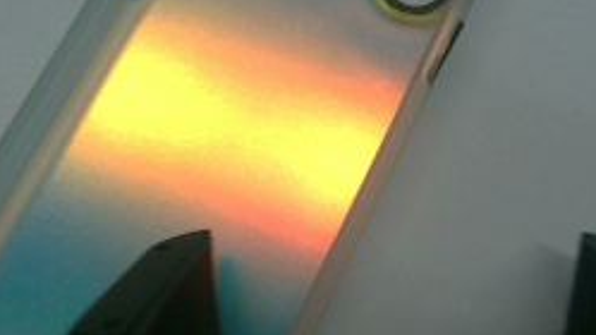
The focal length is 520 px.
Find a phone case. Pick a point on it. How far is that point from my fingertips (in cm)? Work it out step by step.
Where the fingertips would meet: pixel (387, 271), depth ≈ 11.2 cm
Phone case: pixel (219, 113), depth ≈ 11.3 cm
Ahead = object depth - fingertip depth = 11.3 - 11.2 = 0.1 cm
Right of the fingertips ≈ -3.6 cm
Down from the fingertips ≈ -3.4 cm
Straight-line distance = √(ahead² + right² + down²) = √(0.1² + (-3.6)² + (-3.4)²) = 5.0 cm
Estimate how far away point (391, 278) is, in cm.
10.6
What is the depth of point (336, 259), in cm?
10.7
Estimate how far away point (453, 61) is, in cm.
11.3
